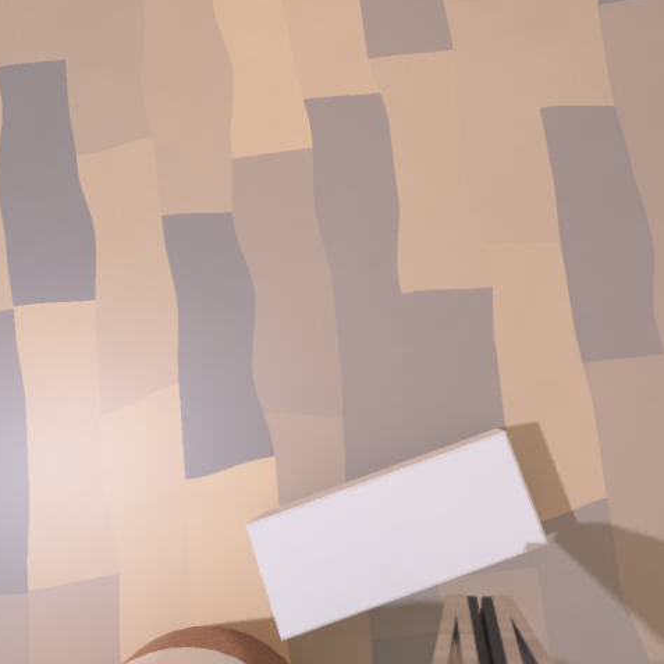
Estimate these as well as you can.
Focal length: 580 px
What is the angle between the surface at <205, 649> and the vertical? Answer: 1°
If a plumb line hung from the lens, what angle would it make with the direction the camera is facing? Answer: 11°
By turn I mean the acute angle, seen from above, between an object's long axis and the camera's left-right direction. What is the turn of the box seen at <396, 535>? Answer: 19°
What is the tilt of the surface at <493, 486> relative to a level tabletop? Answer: 0°
